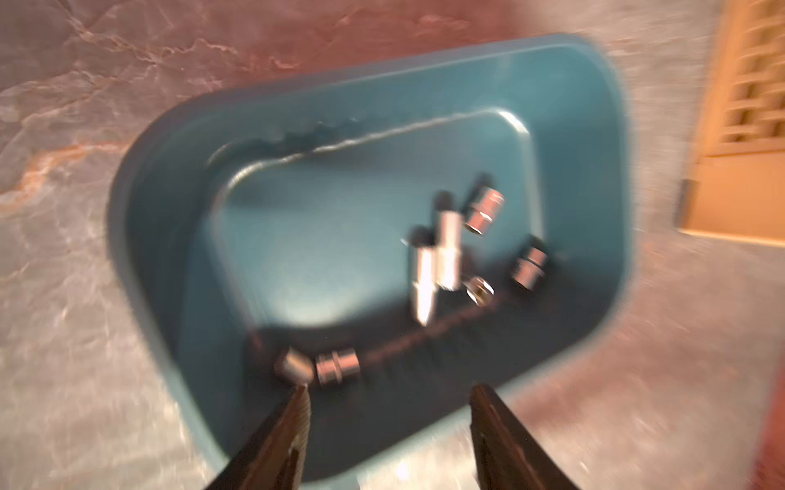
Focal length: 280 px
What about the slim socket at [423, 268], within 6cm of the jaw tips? no
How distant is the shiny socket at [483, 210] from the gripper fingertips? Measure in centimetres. 13.4cm
